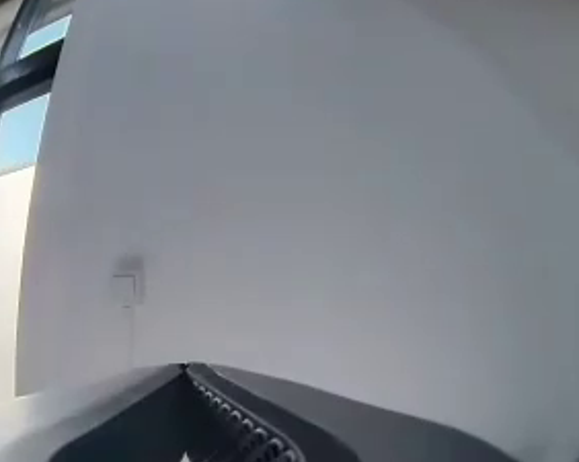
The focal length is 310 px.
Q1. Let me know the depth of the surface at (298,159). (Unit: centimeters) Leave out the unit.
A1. 75.5

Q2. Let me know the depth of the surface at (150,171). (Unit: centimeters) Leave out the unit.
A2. 76.1

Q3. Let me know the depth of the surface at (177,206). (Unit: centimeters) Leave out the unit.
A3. 73.5

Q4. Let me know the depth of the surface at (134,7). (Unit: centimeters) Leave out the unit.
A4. 94.7

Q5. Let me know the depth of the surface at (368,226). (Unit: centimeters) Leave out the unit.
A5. 70.9

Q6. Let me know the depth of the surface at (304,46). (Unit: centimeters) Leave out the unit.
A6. 84.6

